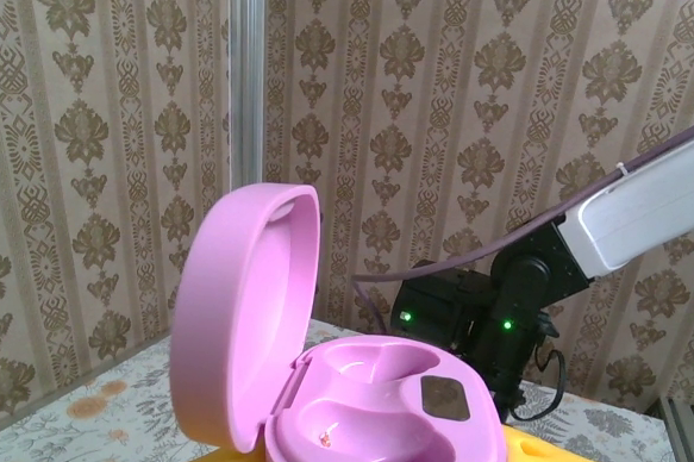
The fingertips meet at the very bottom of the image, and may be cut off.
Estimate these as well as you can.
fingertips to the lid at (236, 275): 1.9 inches
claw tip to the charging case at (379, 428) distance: 0.5 inches
